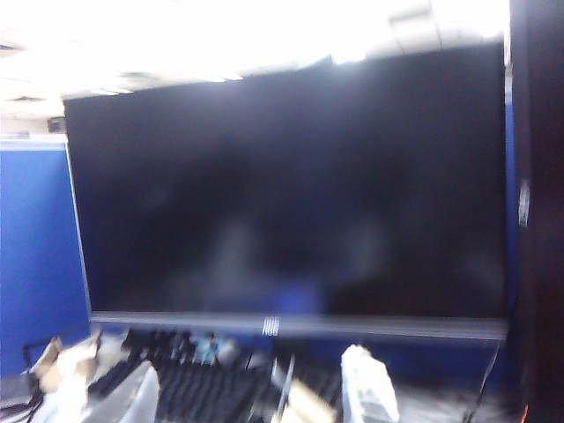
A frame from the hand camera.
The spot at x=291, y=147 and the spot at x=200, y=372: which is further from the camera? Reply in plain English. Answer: The spot at x=200, y=372 is further away.
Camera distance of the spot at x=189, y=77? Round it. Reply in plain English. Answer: I'd say 57 centimetres.
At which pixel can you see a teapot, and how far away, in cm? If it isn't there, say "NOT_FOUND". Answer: NOT_FOUND
